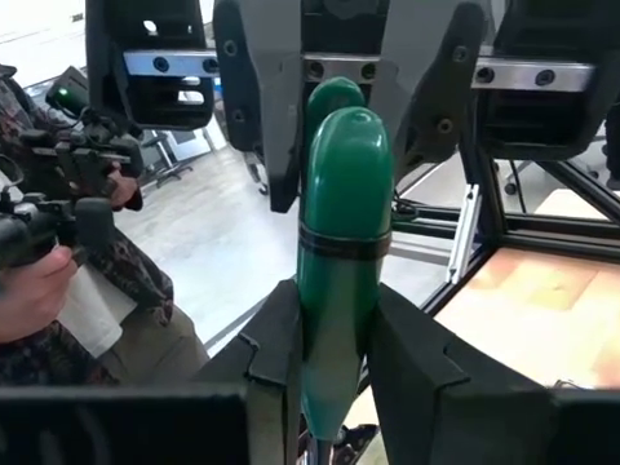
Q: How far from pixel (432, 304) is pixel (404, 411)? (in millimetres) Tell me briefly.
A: Just about 567 millimetres.
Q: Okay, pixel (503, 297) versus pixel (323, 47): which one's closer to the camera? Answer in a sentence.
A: Pixel (323, 47) is closer.
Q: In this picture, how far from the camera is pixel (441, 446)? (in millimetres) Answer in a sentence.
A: The depth is 62 millimetres.
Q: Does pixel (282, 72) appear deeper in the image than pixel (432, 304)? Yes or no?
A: No
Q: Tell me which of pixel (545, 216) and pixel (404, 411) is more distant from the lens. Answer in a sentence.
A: It's pixel (545, 216).
